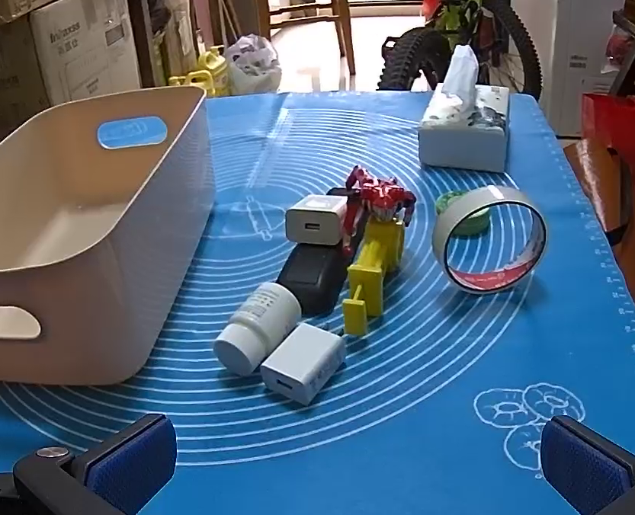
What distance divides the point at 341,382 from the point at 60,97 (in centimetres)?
109.0

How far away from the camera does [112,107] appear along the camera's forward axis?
21.86 inches

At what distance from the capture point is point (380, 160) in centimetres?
61.9

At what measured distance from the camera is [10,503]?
0.260 feet

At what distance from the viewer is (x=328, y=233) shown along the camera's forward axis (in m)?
0.45

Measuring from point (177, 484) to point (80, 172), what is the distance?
1.303 feet

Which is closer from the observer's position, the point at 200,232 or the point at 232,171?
the point at 200,232

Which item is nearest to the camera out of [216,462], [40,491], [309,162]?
[40,491]

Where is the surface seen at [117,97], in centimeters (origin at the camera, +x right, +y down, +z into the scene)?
(-20.8, -16.7, 55.0)

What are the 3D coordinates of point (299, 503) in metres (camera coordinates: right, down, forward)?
(-0.012, 0.137, 0.297)

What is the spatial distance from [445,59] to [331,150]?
0.56 m

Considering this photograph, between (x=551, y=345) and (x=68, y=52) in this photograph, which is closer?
(x=551, y=345)

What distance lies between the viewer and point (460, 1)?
1.13 metres

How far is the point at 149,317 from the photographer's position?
388 mm

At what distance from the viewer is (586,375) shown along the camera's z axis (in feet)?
1.14

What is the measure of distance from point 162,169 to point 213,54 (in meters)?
1.71

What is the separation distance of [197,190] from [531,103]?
1.630 feet

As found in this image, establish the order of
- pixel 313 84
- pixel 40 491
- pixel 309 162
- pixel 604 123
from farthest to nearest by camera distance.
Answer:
pixel 313 84 → pixel 604 123 → pixel 309 162 → pixel 40 491

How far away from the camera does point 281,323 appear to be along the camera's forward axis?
0.39 meters

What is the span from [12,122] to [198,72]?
703 millimetres

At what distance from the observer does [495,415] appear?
33.0 cm

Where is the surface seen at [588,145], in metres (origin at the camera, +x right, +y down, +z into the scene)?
(0.430, -0.186, 0.829)

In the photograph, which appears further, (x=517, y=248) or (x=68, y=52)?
(x=68, y=52)
